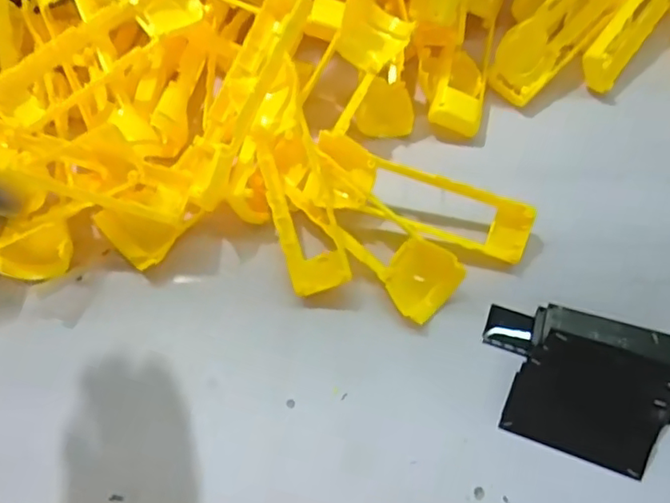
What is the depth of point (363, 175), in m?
0.405
